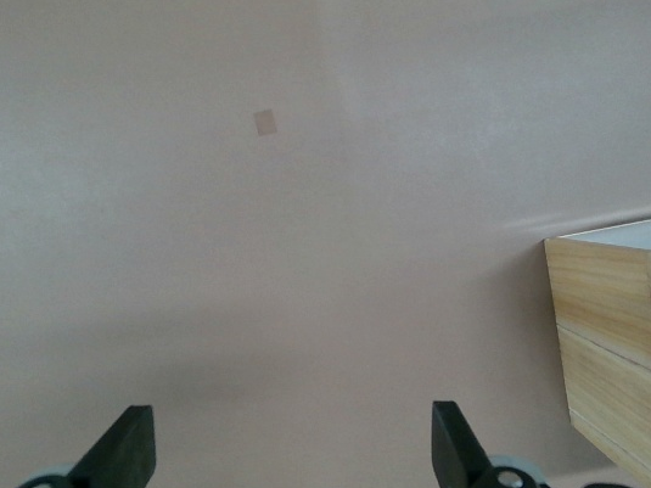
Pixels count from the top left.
The spot at pixel [110, 34] lies at roughly 57.4 cm from the camera.
The vector from the spot at pixel [93, 299] to the spot at pixel [443, 286] has a length of 45.5 cm.
Seen from the camera, the spot at pixel [164, 66] lies at a depth of 57.9 cm.
